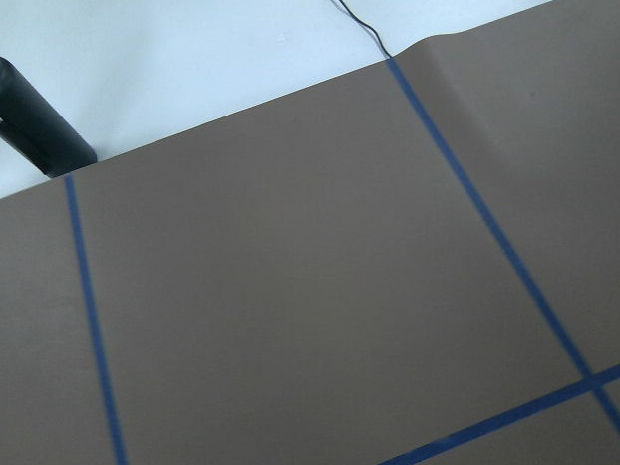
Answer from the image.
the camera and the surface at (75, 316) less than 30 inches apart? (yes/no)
yes
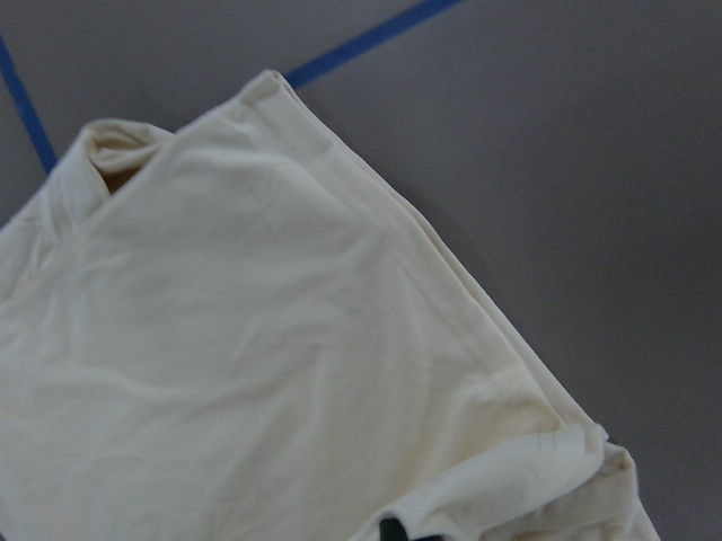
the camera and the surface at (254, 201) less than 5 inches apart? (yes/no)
no
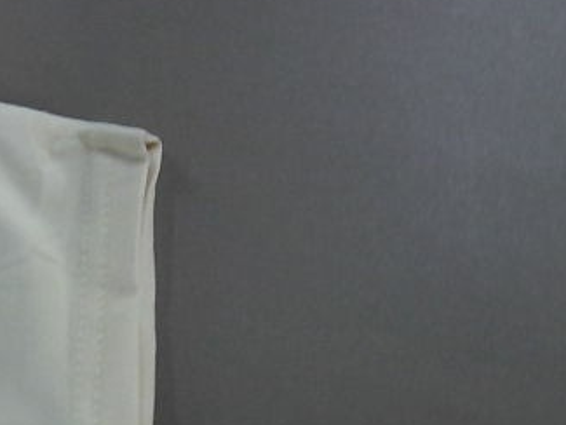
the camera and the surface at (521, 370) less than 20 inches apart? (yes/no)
yes
